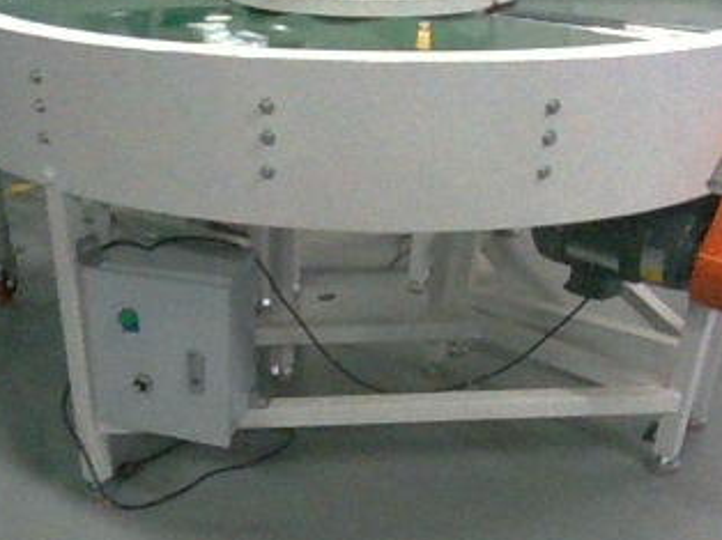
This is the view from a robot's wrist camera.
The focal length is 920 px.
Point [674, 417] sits 1.84 metres from the camera.
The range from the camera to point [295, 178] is 1.32 metres.
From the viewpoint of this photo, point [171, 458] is 1.84 metres away.
